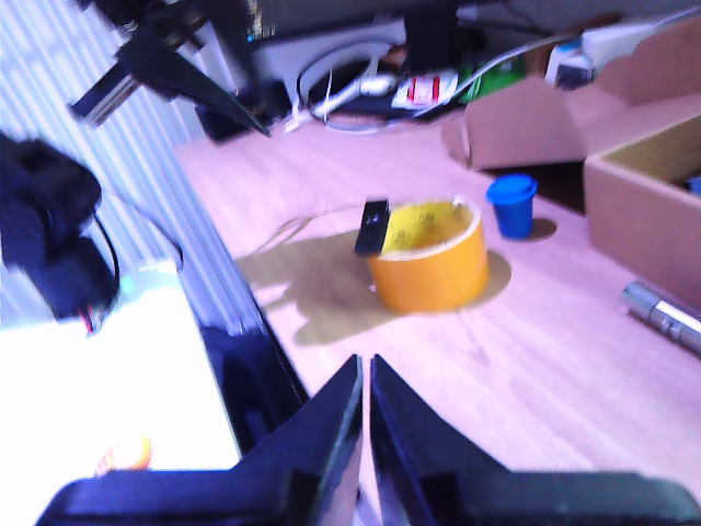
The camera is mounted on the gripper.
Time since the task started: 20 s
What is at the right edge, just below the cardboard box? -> A silver and dark cylindrical object.
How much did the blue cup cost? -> Can't tell from the photo.
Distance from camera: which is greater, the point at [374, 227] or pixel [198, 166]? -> pixel [198, 166]
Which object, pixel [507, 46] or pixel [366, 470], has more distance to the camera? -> pixel [507, 46]
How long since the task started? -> The task started 20 seconds ago.
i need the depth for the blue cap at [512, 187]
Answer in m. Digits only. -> 0.377
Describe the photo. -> A dark two-fingered gripper points toward a pinkish tabletop holding a roll of yellow-orange tape, a small blue cup, a cardboard box and a metallic cylinder, with cables and clutter behind.
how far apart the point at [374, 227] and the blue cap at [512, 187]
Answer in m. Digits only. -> 0.113
